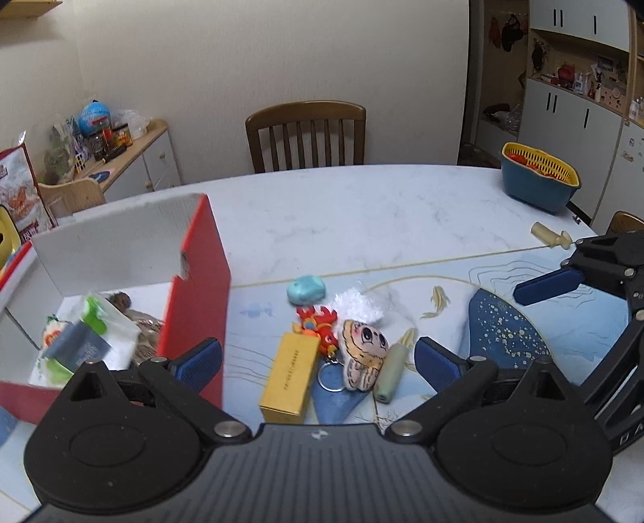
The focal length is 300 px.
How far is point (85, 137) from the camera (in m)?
0.797
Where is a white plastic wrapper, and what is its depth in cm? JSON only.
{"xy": [362, 302], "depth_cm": 28.9}
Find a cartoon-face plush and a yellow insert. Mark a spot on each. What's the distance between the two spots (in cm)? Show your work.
Cartoon-face plush: pixel (362, 354), depth ≈ 22.4 cm
Yellow insert: pixel (551, 167), depth ≈ 47.3 cm
Difference in the image plane ≈ 54.2 cm
Depth difference = 47.3 - 22.4 = 24.9 cm
Distance = sqrt(difference in the image plane^2 + depth difference^2) = sqrt(54.2^2 + 24.9^2) = 59.6 cm
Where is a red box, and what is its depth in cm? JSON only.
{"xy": [201, 282], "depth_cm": 23.8}
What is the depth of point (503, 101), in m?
2.262
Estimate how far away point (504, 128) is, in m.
2.179
